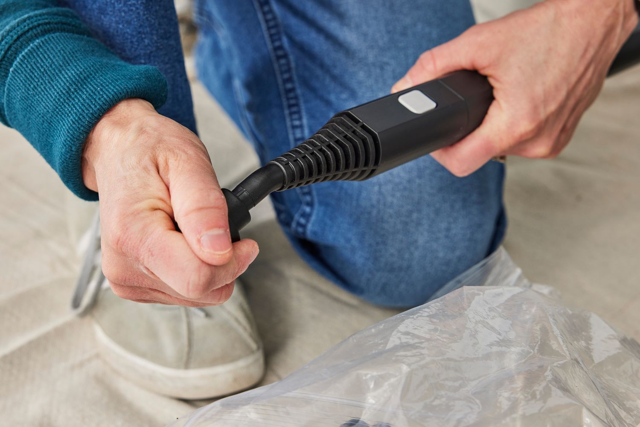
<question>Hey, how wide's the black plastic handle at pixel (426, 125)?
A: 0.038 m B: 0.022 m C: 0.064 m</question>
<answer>A</answer>
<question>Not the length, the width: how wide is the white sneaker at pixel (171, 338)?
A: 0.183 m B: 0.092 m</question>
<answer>B</answer>
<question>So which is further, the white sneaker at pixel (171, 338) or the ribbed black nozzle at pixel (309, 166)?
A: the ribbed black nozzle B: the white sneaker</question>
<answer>B</answer>
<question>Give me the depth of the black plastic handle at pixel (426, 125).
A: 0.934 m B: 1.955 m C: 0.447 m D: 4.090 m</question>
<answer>C</answer>
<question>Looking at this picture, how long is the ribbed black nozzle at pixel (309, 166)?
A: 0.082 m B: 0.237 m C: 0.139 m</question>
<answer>A</answer>
